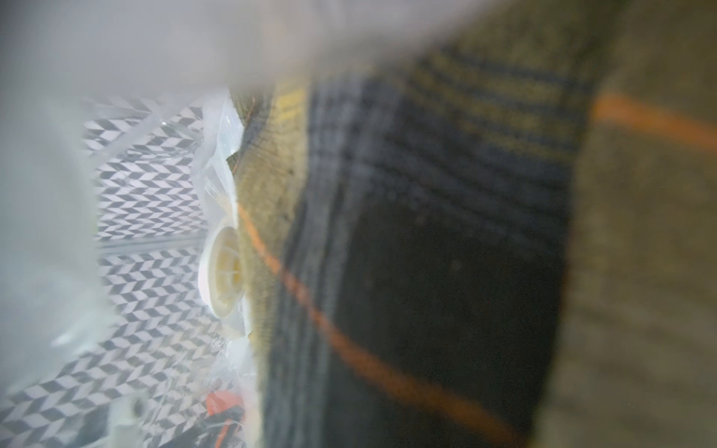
- Point [151, 289] to point [144, 142], how far?
A. 865 mm B. 413 mm C. 197 mm D. 94 mm
- B
- Give an estimate of the distance between point [114, 258] and point [118, 119].
A. 805 mm B. 427 mm C. 1518 mm D. 2862 mm
- B
- From point [130, 254], how far is point [145, 361]?
A. 262 mm B. 458 mm
- A
- Give me the depth of point [114, 258].
A. 983 mm B. 649 mm C. 1489 mm
- B
- Which sits closer to the camera, point [130, 254] or point [118, 119], in this frame?
A. point [130, 254] B. point [118, 119]
- B
- I'm trying to tell which is farther from the camera, point [151, 257] or point [144, 142].
A. point [151, 257] B. point [144, 142]
- A
- Estimate the distance from the camera to point [145, 361].
A. 610 mm B. 949 mm
- A
- From the camera, how far is point [151, 289]?
A. 1318 mm B. 2584 mm C. 673 mm D. 5063 mm
- C
